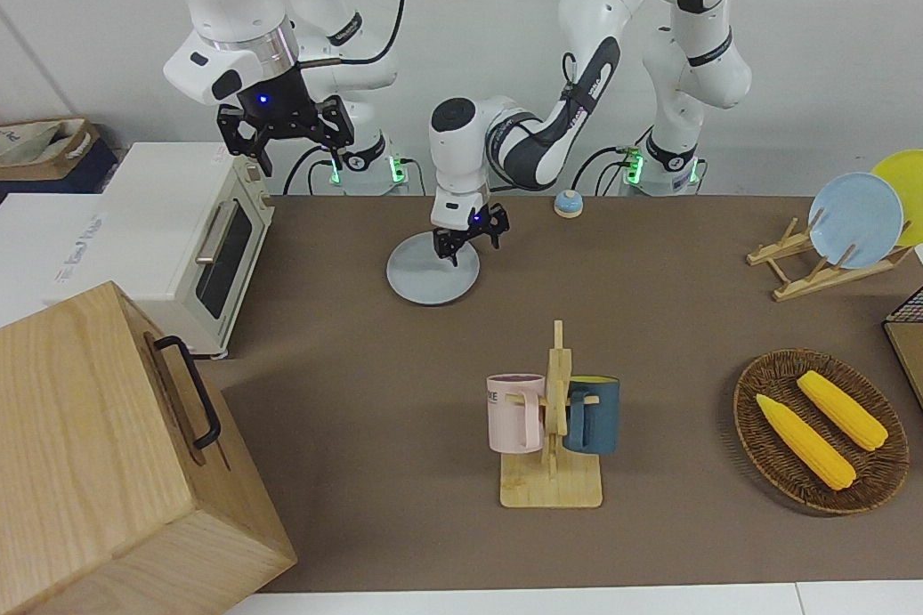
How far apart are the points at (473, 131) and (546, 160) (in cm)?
11.9
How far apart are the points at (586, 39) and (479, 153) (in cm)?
23.1
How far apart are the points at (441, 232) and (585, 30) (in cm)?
41.9
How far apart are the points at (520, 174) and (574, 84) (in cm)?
15.5
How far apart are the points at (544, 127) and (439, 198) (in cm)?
21.7
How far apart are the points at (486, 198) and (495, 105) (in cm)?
15.9
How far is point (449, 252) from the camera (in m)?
1.05
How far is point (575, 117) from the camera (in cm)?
83.2
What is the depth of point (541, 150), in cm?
82.5
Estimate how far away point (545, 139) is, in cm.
82.3
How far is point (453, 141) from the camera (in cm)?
82.0
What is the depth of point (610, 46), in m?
0.81
